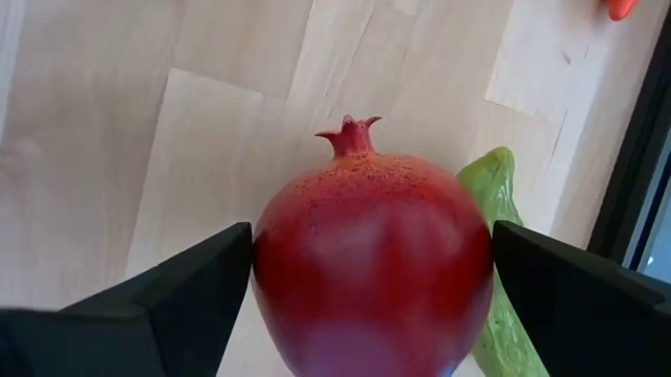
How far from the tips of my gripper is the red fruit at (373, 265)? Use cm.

2.5

